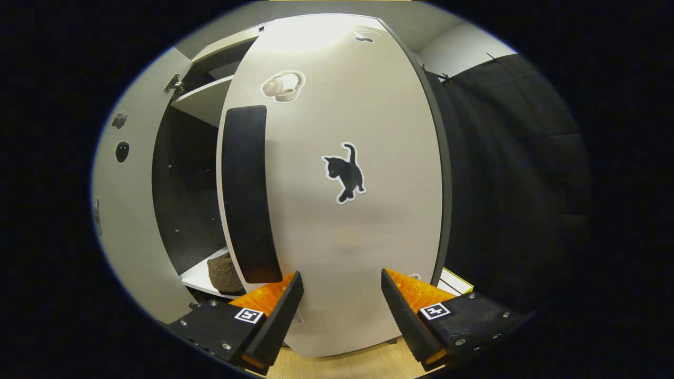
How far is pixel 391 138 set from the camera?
0.485 ft

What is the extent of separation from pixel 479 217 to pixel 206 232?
119.5 centimetres

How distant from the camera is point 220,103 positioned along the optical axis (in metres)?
0.29

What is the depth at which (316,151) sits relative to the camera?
134 millimetres

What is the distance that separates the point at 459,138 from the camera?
2.349 ft

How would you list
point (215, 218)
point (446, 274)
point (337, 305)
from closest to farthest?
1. point (337, 305)
2. point (446, 274)
3. point (215, 218)

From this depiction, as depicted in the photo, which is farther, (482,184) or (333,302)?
(482,184)

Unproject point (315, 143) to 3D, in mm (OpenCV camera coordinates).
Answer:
(-19, -48, 133)

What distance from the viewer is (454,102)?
689 millimetres

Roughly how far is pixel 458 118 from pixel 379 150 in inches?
38.92

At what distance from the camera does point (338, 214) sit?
0.14 metres

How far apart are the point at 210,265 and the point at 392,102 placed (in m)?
0.35

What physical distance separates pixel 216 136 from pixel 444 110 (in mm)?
1135

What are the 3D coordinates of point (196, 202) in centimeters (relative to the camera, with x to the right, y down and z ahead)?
(-39.4, 2.7, 34.1)

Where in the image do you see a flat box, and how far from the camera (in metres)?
(453,281), 0.292 metres

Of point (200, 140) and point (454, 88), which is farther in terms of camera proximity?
point (454, 88)

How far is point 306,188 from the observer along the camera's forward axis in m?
0.13

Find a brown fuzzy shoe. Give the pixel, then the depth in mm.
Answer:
(224, 273), 183 mm

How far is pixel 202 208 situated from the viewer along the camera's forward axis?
0.37 metres
